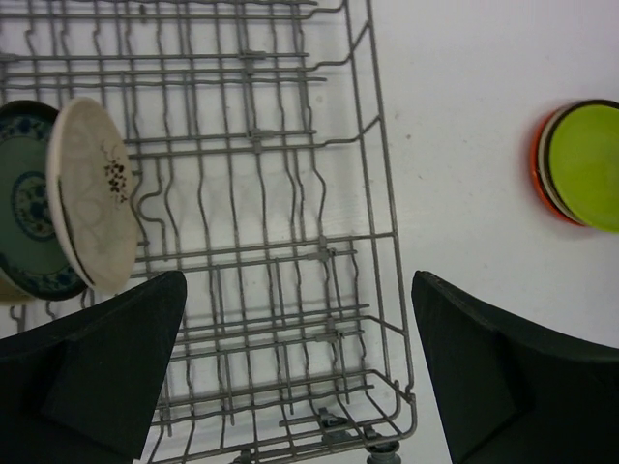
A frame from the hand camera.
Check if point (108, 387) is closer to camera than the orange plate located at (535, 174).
yes
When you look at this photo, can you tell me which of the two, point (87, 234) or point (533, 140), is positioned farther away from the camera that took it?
Probably point (533, 140).
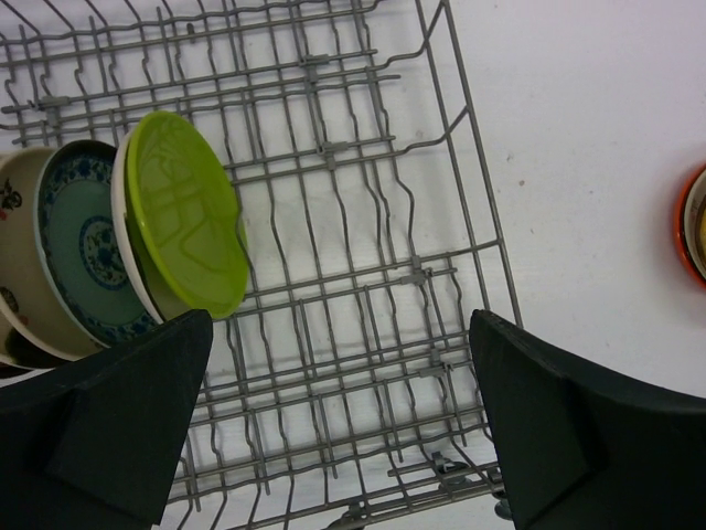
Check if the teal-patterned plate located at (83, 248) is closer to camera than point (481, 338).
no
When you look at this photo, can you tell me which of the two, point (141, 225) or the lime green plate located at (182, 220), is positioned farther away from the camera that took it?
Probably the lime green plate located at (182, 220).
